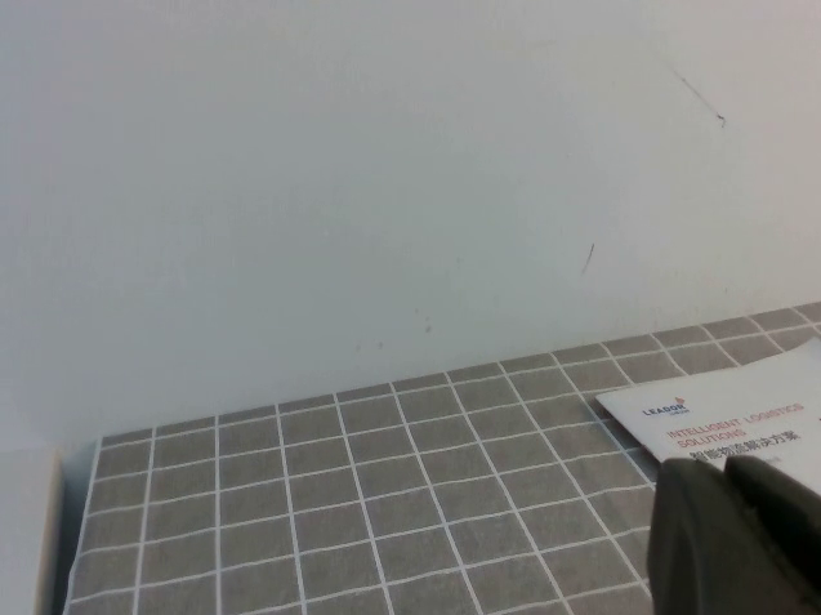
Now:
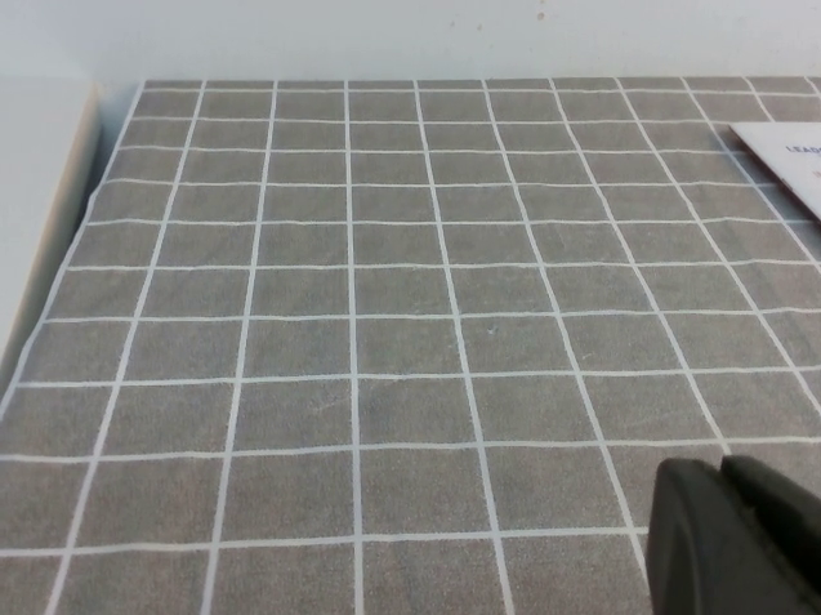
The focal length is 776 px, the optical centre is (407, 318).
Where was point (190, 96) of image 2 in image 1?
[143, 446]
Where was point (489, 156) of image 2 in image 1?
[405, 458]
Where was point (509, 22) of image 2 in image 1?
[404, 337]
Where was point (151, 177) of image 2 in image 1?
[120, 541]
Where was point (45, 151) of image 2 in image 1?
[22, 531]
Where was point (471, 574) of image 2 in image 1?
out of view
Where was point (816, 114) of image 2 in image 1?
[665, 369]
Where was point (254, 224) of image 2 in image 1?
[214, 573]
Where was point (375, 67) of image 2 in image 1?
[300, 389]
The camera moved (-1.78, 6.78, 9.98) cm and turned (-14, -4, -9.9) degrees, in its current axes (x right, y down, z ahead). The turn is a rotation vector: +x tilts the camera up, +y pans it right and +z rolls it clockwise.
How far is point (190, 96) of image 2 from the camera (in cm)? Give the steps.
Match in image 1: (143, 446)
Lens distortion: small
With the camera's turn undone = (143, 446) rotated by (14, 4, 9.9) degrees = (202, 214)
Parallax in y = 214 - 96 = 118 px
Pixels from centre = 214 - 318 = -104 px
Depth = (focal length * move down - pixels from centre * move ahead) / parallax = (776 * 6.78 - (-104) * 9.98) / 118 = (5261.28 - (-1037.92)) / 118 = 6299.2 / 118 = 53.4 cm
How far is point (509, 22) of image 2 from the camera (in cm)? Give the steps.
Match in image 1: (404, 337)
Lens distortion: small
With the camera's turn undone = (404, 337) rotated by (14, 4, 9.9) degrees = (472, 149)
Parallax in y = 149 - 22 = 127 px
Pixels from centre = 149 - 318 = -169 px
Depth = (focal length * move down - pixels from centre * move ahead) / parallax = (776 * 6.78 - (-169) * 9.98) / 127 = (5261.28 - (-1686.62)) / 127 = 6947.9 / 127 = 54.7 cm
